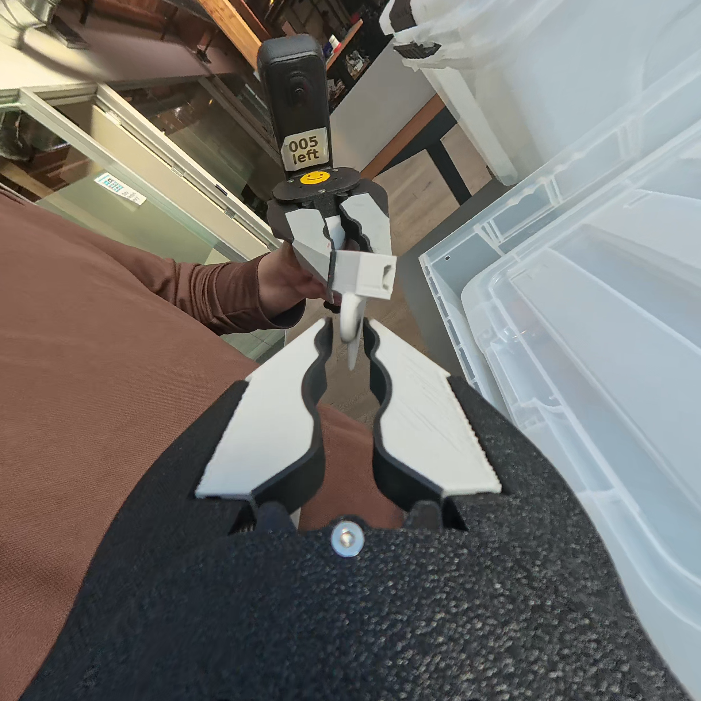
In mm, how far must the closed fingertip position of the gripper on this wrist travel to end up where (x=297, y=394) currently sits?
71

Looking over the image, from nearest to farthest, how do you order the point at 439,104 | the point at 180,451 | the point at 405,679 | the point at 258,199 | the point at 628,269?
the point at 405,679
the point at 180,451
the point at 628,269
the point at 439,104
the point at 258,199

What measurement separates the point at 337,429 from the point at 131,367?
0.673 feet

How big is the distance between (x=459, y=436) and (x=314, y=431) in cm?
3.7

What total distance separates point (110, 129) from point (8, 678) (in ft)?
13.888

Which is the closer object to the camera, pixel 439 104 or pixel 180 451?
pixel 180 451

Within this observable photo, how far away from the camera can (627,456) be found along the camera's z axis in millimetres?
173

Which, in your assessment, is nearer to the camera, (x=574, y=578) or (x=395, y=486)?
(x=574, y=578)

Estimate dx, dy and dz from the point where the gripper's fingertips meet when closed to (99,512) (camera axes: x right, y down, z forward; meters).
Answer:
(-0.149, 0.110, 0.022)

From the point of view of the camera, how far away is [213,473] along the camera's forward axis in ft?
0.218

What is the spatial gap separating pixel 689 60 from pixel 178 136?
4.924 meters

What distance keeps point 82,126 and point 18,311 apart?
402.9cm

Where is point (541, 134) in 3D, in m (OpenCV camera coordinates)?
(0.219, -0.247, 0.337)

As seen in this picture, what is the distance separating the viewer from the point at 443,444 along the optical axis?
74 mm

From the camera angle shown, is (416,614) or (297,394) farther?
(297,394)

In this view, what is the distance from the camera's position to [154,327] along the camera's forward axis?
276mm

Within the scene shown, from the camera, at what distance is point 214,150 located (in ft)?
13.950

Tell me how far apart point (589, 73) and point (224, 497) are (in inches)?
18.39

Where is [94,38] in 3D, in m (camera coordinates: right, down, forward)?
(-2.720, -3.314, 3.128)

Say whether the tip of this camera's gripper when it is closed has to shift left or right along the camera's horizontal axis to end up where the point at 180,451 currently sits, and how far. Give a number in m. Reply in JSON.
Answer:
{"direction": "left", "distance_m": 0.041}

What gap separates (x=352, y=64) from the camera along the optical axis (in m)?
3.707

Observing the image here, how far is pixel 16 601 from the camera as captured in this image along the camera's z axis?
0.488 feet

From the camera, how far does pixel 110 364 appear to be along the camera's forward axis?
22.4cm

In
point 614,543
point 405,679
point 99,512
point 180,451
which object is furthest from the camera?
point 99,512

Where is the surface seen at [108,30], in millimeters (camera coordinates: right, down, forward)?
(-2853, -3785, 3475)

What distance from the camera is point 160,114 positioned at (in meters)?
3.675

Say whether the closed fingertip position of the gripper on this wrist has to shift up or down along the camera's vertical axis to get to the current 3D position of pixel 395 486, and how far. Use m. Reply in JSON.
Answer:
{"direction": "down", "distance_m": 0.047}
